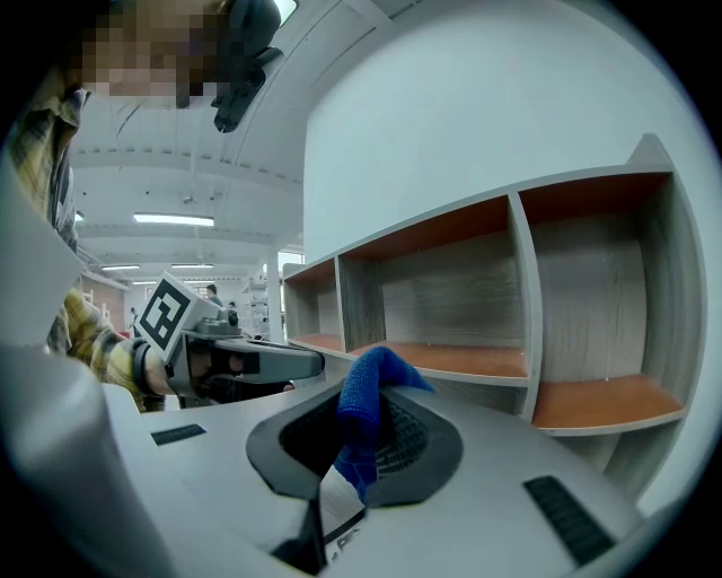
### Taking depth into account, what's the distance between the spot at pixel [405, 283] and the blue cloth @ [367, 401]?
about 0.331 m

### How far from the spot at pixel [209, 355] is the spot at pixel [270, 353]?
about 0.061 m

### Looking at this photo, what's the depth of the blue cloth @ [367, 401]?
about 0.079 m

